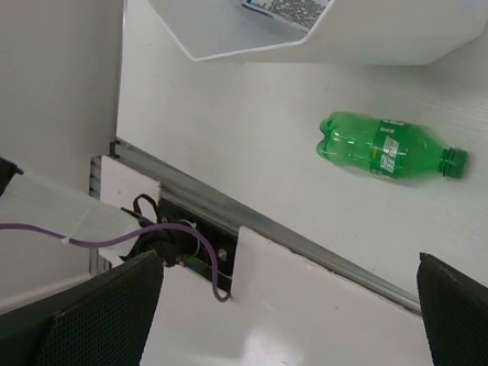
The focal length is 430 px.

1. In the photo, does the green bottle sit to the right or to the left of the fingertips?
right
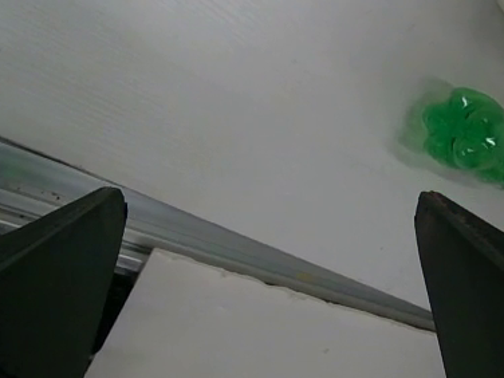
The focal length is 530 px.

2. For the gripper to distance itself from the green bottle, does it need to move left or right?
left
